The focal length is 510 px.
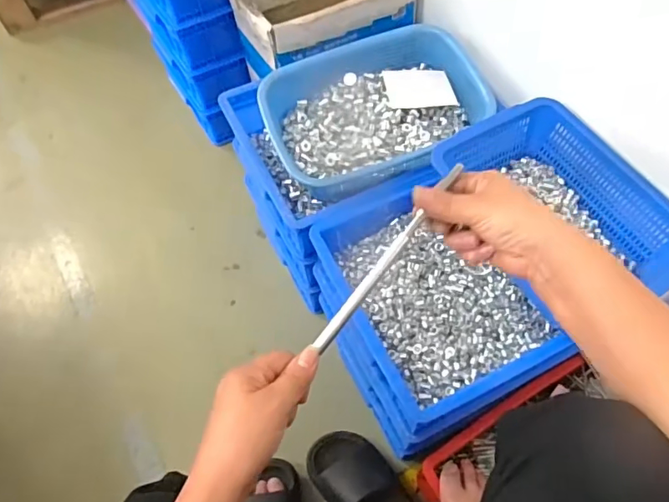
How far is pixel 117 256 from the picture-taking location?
3.566 ft

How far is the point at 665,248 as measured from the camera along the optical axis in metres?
0.635

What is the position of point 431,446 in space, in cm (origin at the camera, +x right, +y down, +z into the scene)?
(14.0, 28.2, 72.1)

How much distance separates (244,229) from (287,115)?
1.022 ft

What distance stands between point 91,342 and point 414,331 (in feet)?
2.105

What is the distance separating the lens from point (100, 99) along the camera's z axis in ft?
4.270

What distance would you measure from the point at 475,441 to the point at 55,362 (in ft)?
2.447

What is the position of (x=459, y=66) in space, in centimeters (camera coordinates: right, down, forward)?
(20.2, -29.7, 80.0)

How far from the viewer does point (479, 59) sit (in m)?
0.847

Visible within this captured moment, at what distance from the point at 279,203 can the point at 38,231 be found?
2.177 ft

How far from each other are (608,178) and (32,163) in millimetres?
1194

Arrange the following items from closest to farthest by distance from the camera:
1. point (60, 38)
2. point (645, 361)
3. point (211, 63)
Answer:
point (645, 361) → point (211, 63) → point (60, 38)

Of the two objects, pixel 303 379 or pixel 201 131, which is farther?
pixel 201 131

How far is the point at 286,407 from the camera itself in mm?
379

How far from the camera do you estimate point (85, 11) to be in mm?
1469

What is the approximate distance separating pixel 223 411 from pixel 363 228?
1.438 ft

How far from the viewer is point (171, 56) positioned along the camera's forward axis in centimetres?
107.6

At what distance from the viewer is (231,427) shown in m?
0.362

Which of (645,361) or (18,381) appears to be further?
(18,381)

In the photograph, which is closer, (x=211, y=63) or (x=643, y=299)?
(x=643, y=299)

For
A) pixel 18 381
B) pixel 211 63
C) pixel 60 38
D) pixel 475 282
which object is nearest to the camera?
pixel 475 282

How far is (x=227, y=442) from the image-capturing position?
1.164ft

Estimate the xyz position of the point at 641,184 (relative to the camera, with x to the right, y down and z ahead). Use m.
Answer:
(0.408, -0.088, 0.642)
